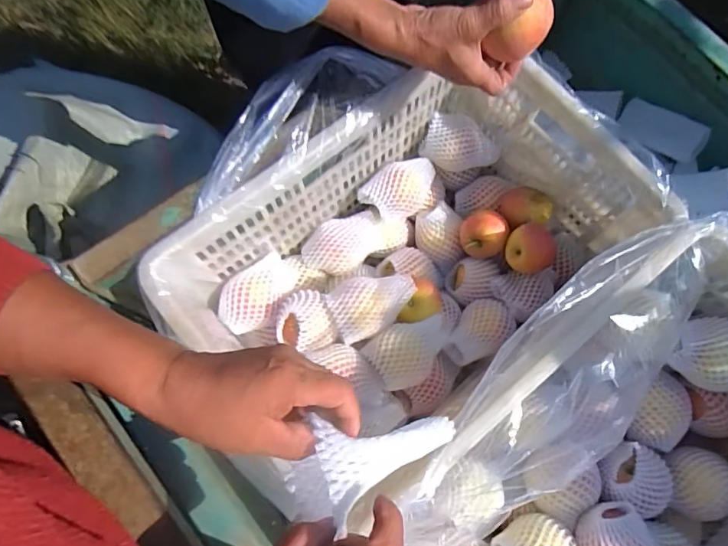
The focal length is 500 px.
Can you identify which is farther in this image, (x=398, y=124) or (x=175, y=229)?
(x=398, y=124)

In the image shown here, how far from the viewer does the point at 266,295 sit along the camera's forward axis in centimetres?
67.9

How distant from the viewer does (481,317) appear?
70.5 centimetres

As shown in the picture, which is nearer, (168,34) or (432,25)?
(432,25)

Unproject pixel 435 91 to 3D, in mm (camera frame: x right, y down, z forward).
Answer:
(98, -242, 662)

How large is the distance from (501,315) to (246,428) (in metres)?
0.471

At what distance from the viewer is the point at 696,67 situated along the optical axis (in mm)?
645

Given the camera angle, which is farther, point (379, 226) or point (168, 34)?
point (168, 34)

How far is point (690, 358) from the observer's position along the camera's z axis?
22.27 inches

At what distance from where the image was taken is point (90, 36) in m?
1.584

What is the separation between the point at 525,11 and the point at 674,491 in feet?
1.939

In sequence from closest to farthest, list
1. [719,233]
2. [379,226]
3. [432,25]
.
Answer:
[432,25] → [719,233] → [379,226]

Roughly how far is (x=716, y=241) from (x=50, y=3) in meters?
1.901

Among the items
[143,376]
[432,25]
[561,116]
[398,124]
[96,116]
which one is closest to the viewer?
[143,376]

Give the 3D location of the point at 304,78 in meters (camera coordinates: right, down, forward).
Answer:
(-0.066, -0.222, 0.577)

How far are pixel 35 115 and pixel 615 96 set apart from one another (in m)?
1.063

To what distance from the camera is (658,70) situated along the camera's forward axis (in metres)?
0.725

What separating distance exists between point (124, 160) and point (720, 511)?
3.851ft

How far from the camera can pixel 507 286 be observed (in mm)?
722

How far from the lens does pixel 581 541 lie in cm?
56.0

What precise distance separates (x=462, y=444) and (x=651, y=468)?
0.302 metres

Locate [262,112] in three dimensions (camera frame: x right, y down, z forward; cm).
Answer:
(-11.2, -18.1, 57.4)

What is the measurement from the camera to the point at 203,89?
1531 mm
